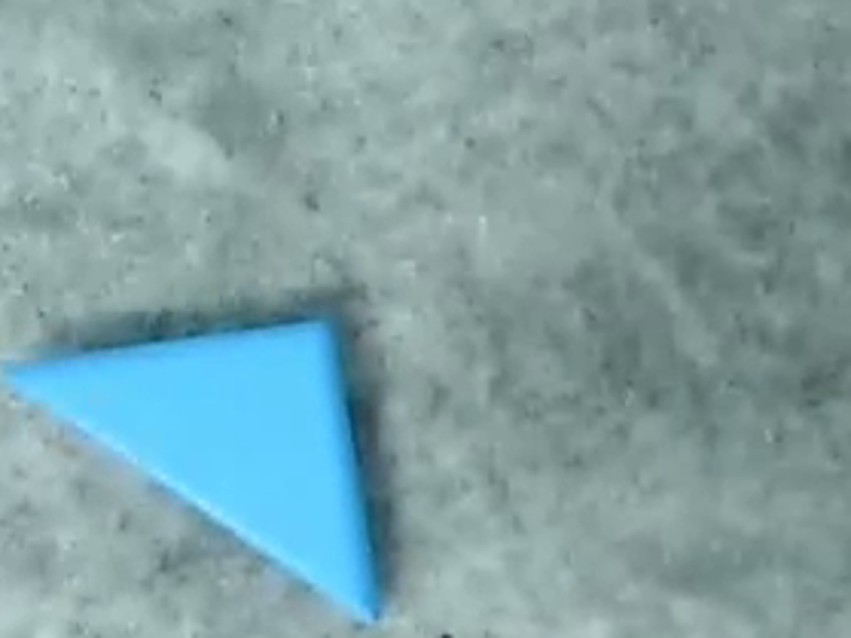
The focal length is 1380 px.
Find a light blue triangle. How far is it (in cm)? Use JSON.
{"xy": [230, 441], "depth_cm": 14.4}
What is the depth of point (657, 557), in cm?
15.3
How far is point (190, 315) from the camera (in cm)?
14.8
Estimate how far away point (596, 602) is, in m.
0.154
